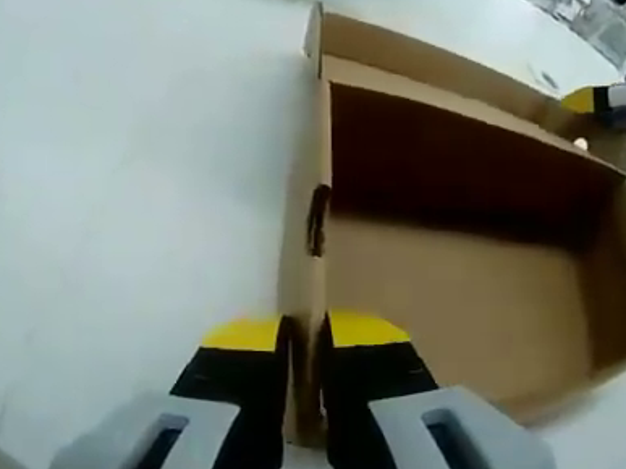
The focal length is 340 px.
- Compute the norm of the vector from the spot at (75, 123) to the spot at (285, 46).
(a) 362 mm (b) 118 mm (c) 68 mm (d) 207 mm
- d
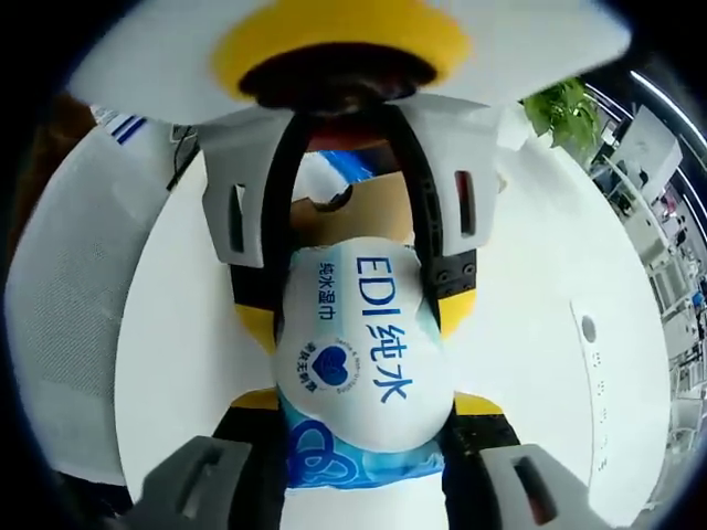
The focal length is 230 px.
- Compute the norm of the vector from the spot at (445, 411) to the spot at (167, 307).
(a) 254 mm (b) 147 mm
- a
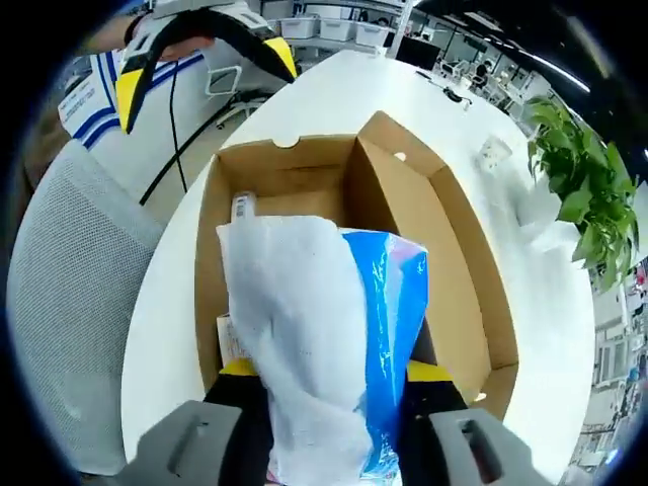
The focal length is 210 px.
- Compute the norm of the vector from the spot at (374, 162) to the spot at (428, 114).
(a) 875 mm (b) 457 mm
- b
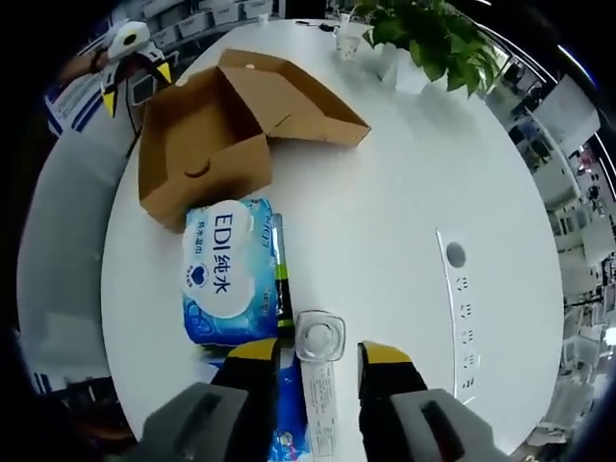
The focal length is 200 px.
- Compute the norm of the vector from the spot at (349, 170) to the spot at (371, 255).
(a) 61 mm (b) 127 mm
- b
